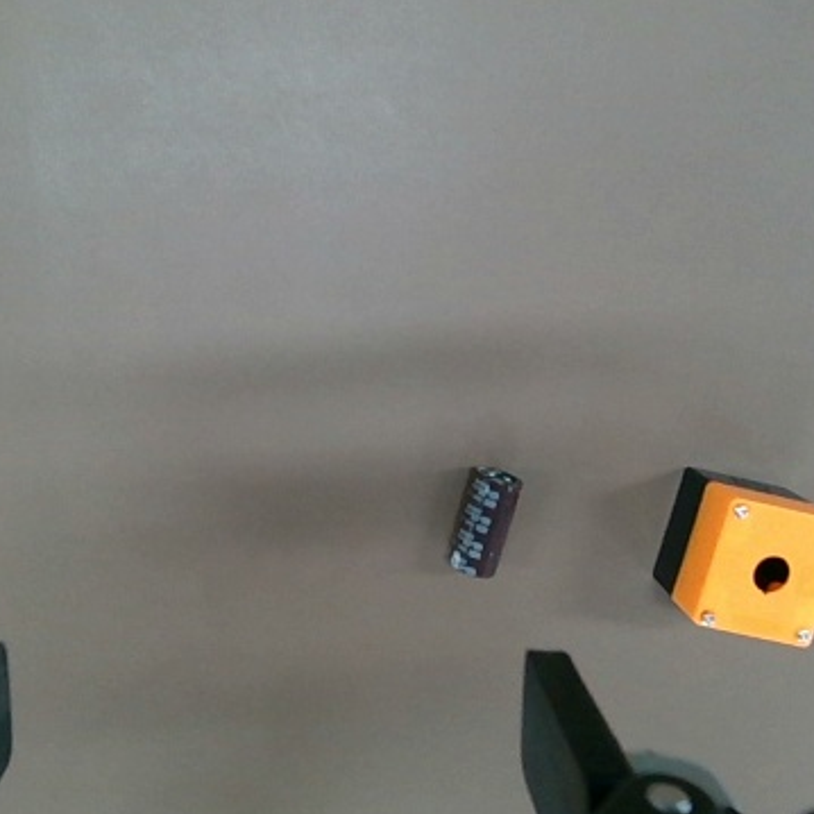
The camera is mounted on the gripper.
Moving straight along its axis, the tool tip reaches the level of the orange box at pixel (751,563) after 310 millimetres.
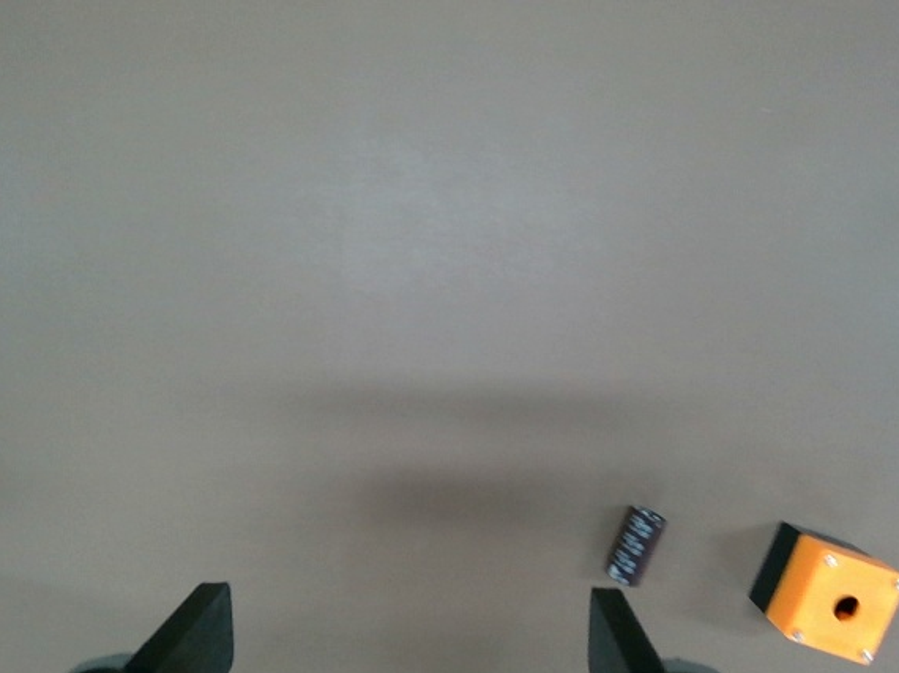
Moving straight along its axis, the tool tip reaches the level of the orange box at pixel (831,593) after 283 millimetres.
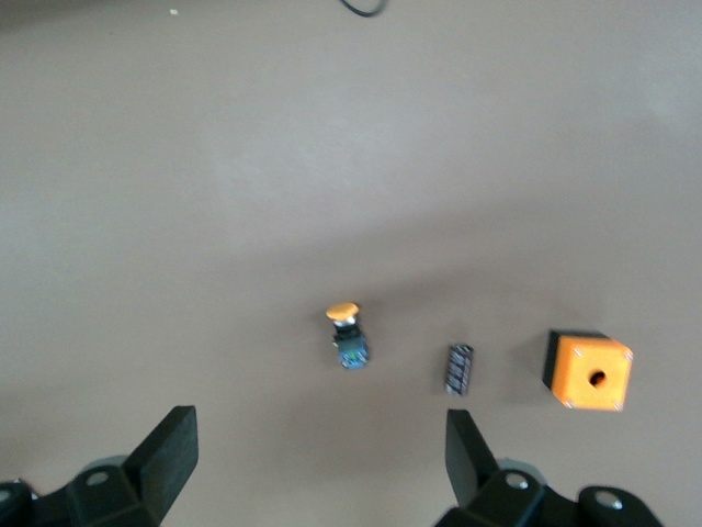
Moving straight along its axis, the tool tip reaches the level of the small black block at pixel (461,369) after 364 millimetres.
